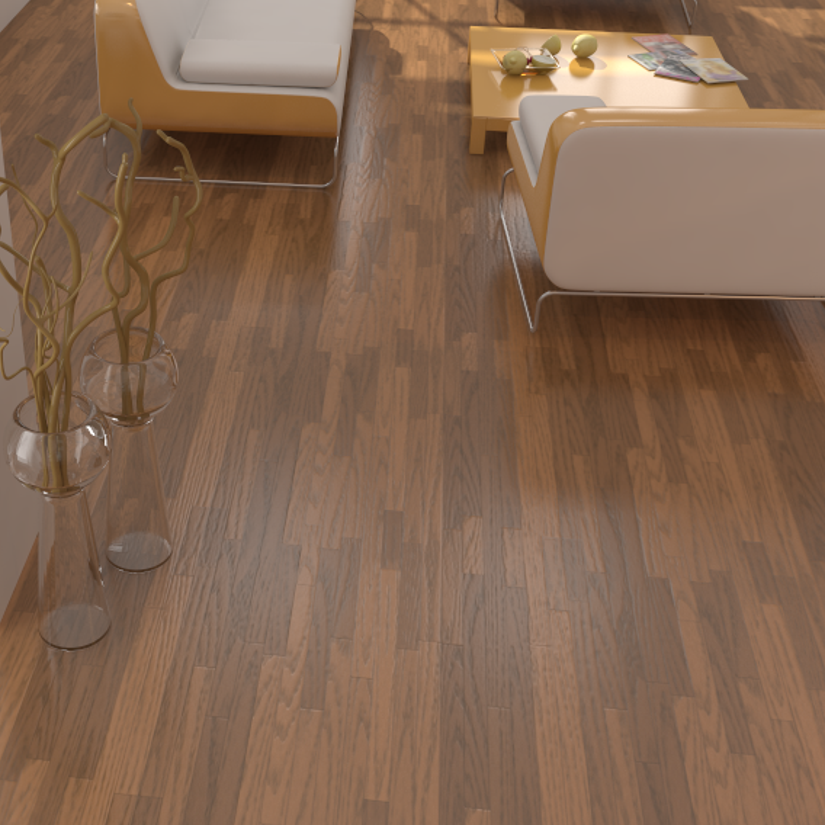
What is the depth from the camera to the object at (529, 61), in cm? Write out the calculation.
Opposite edges: (497, 62), (557, 58)
Actual span across the line of sight ≈ 23.3 cm
Span in pixels = √((557 − 497)² + (62 − 58)²) = 60 px
Focal length ≈ 1290 px
Depth = focal length × actual span ÷ span in pixels = 1290 × 23.3 ÷ 60 = 500.9 cm
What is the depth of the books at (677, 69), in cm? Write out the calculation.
Opposite edges: (655, 69), (700, 77)
Actual span across the line of sight ≈ 17.9 cm
Span in pixels = √((700 − 655)² + (77 − 69)²) = 46 px
Depth = focal length × actual span ÷ span in pixels = 1290 × 17.9 ÷ 46 = 502.0 cm
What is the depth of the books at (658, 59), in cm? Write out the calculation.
Opposite edges: (629, 56), (695, 55)
Actual span across the line of sight ≈ 26.4 cm
Span in pixels = √((695 − 629)² + (56 − 55)²) = 66 px
Depth = focal length × actual span ÷ span in pixels = 1290 × 26.4 ÷ 66 = 516.0 cm
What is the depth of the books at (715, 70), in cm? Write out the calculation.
Opposite edges: (674, 59), (746, 78)
Actual span across the line of sight ≈ 28.7 cm
Span in pixels = √((746 − 674)² + (78 − 59)²) = 74 px
Depth = focal length × actual span ÷ span in pixels = 1290 × 28.7 ÷ 74 = 500.3 cm
